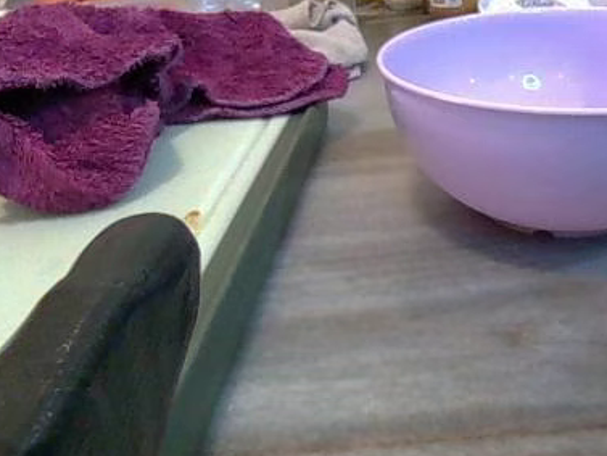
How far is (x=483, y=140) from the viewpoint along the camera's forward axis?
0.201 m

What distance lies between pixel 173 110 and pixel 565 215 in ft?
0.674

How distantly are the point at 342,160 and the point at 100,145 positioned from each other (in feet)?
0.395

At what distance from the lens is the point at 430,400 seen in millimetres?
183

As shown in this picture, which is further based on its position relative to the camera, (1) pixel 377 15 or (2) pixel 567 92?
(1) pixel 377 15

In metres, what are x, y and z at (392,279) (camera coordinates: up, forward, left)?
(-0.019, 0.236, -0.032)

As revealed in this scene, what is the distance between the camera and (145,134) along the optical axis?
0.275 m

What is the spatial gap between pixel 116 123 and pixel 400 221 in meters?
0.123

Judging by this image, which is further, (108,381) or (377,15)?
(377,15)

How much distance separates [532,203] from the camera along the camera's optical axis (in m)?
0.212

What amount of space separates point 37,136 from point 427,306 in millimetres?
160

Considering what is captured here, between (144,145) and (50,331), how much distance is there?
209 millimetres

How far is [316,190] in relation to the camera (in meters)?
0.307

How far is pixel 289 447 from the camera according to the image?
0.580 feet

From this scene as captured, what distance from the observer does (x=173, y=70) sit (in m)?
0.345

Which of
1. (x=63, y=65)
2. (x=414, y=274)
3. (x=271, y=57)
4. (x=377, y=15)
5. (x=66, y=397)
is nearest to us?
(x=66, y=397)

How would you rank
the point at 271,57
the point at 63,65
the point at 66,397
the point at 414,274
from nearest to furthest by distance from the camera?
the point at 66,397 → the point at 414,274 → the point at 63,65 → the point at 271,57

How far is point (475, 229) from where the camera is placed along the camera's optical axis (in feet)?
0.846

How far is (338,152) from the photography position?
34.3cm

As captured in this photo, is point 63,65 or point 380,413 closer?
point 380,413

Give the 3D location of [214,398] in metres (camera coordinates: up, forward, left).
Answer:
(-0.049, 0.191, 0.025)

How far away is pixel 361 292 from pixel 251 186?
0.231ft

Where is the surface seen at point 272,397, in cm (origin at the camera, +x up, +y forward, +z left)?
(-4.9, 19.4, 0.8)
